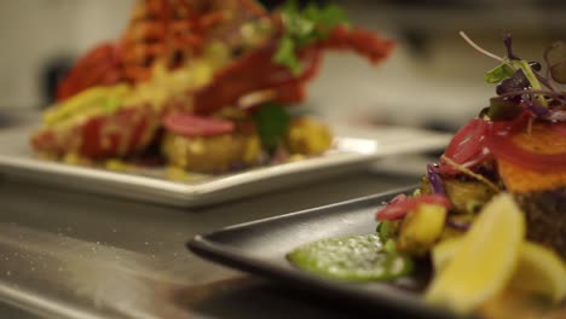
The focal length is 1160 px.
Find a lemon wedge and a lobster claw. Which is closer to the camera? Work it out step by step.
Lemon wedge: pixel (481, 259), depth: about 51.6 cm
Lobster claw: pixel (93, 70), depth: about 105.1 cm
Compare the depths: 51.6 < 105.1
Closer: lemon wedge
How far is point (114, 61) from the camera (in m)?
1.058
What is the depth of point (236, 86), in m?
0.983
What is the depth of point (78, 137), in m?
0.951
